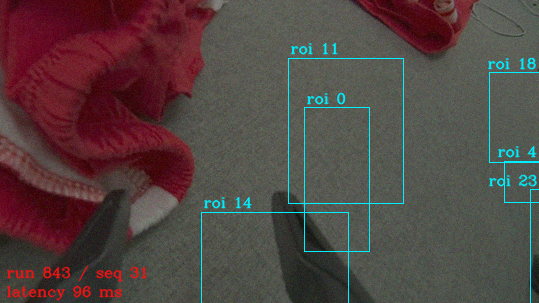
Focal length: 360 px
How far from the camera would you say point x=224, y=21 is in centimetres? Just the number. 24.8
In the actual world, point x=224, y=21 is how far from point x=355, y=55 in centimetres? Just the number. 10.0
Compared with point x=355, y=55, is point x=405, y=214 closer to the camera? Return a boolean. True
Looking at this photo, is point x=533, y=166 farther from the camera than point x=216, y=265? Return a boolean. True
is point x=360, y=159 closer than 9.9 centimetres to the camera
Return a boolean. False
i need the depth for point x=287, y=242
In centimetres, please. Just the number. 9.3
